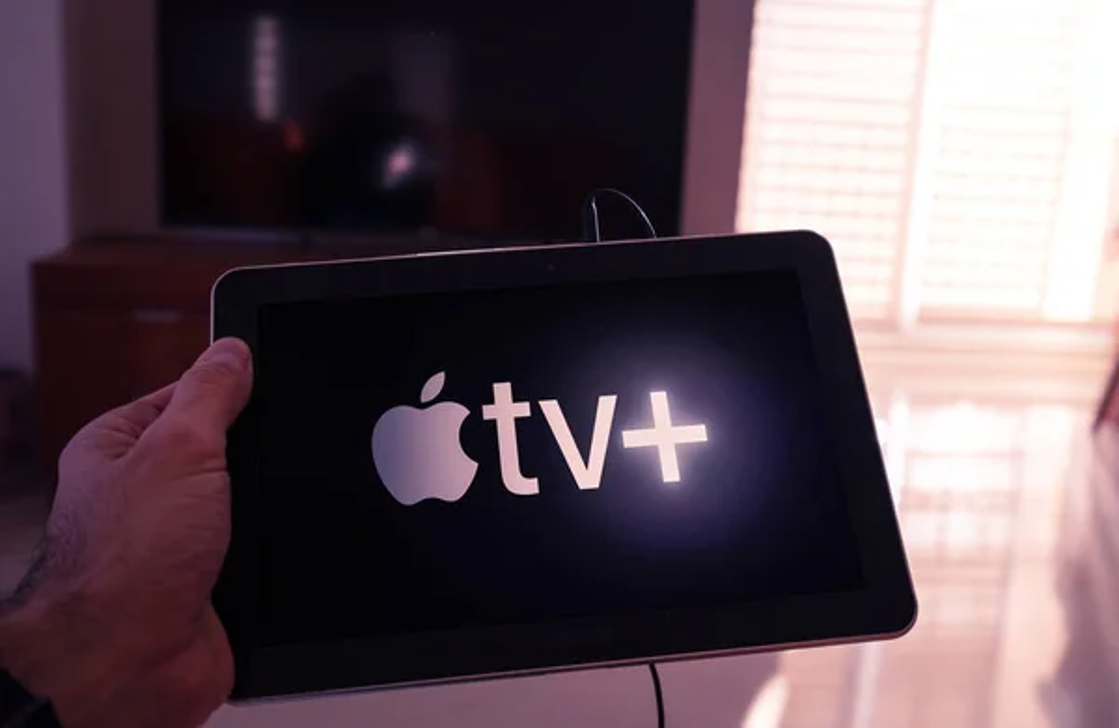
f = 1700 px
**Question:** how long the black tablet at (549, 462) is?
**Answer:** 25.2 cm

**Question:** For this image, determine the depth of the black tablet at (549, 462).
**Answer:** 66.8 cm

